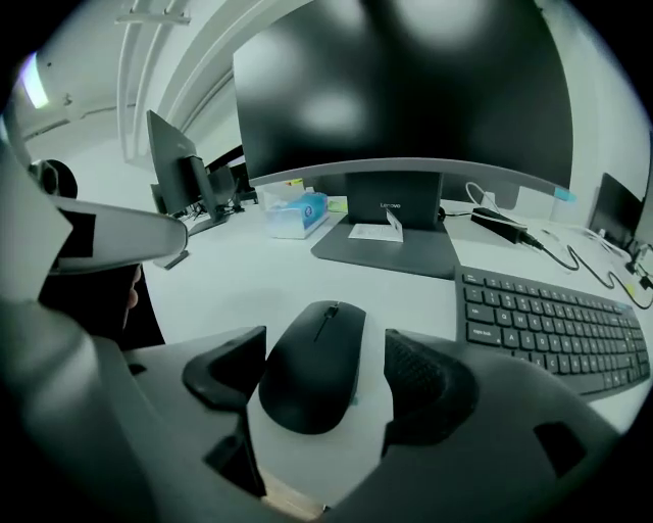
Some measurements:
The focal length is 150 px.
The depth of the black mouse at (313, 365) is 94 millimeters.
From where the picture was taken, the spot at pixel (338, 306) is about 136 millimeters away.
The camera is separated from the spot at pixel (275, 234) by 322 millimeters.
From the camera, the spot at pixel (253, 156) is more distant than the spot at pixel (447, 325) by 141 millimeters.
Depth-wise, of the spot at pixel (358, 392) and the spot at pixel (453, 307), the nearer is the spot at pixel (358, 392).
